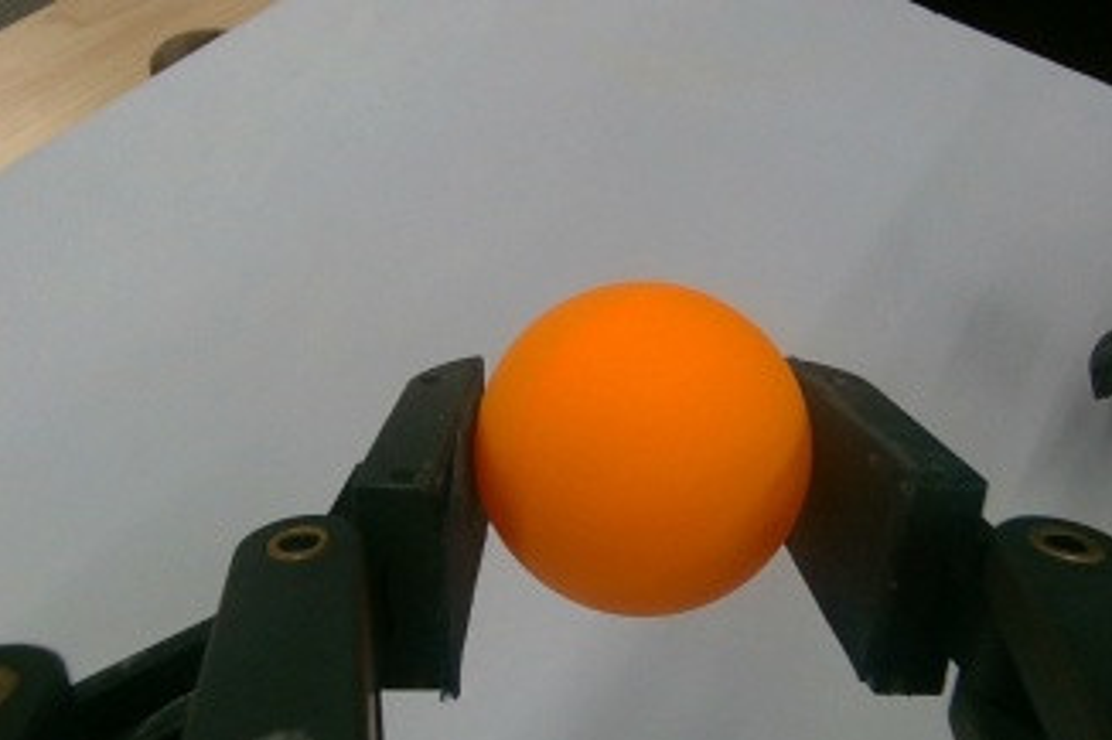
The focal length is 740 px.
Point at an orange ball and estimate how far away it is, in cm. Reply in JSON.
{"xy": [642, 434], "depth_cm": 8.2}
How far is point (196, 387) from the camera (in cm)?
23.8
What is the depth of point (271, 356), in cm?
24.6
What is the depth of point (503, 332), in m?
0.260
